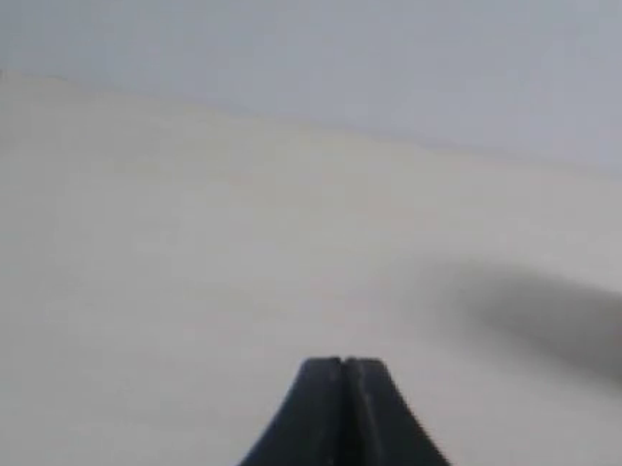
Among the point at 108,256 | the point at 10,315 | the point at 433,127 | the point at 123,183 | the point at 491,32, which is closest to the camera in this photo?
the point at 10,315

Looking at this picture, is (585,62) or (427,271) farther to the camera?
(585,62)

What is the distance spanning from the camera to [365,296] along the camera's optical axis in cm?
47.0

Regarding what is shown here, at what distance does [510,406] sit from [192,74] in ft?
1.414

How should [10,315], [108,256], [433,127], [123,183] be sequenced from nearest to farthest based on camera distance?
[10,315] < [108,256] < [123,183] < [433,127]

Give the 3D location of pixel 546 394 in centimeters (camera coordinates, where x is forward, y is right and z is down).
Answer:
(41.1, 13.7, 9.4)

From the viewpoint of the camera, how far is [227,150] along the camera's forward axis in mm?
623

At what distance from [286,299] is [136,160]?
20.7 cm

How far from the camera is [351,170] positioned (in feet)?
2.026

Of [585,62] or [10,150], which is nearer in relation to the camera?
[10,150]

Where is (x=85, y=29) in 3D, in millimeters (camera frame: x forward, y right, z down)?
(664, -206, -187)

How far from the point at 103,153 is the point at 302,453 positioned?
0.541 metres

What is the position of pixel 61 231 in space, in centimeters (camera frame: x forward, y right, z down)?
(49.2, -16.9, -0.1)

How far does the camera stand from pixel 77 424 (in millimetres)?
357

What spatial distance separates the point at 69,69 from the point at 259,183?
246 mm

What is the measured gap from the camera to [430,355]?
0.429 metres

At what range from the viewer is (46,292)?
1.439 ft

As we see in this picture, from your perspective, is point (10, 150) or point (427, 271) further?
point (10, 150)

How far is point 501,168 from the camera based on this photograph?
66.0 centimetres

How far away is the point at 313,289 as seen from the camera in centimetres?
47.0

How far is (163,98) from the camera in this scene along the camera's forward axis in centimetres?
69.1

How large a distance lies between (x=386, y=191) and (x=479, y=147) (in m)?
0.134

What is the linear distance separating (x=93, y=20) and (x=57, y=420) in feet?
1.379
